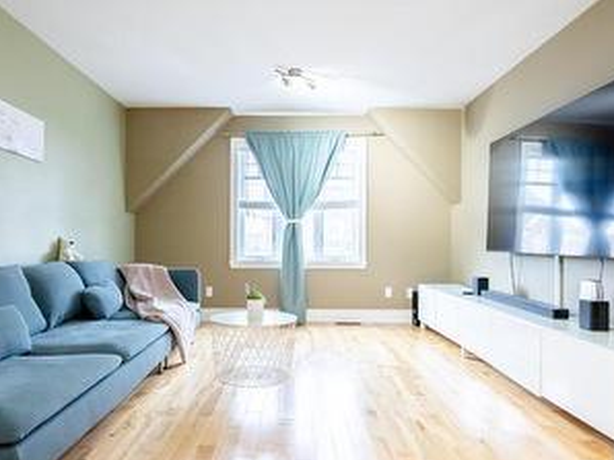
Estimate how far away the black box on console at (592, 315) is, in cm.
247.7
